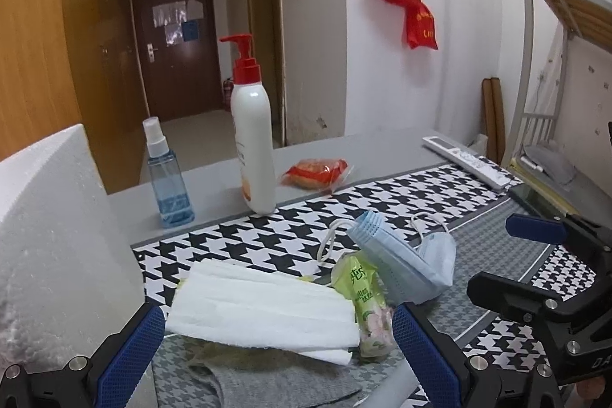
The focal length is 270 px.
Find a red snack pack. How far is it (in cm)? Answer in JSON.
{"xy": [316, 173], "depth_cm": 34.7}
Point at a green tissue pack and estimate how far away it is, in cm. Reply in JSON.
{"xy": [365, 306], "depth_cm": 17.5}
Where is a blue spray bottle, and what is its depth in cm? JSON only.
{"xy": [167, 182], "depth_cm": 28.2}
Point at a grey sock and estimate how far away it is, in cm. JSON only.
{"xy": [276, 400], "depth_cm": 14.3}
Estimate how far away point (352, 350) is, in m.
0.183
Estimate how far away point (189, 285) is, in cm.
16.6
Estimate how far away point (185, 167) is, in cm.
213.9
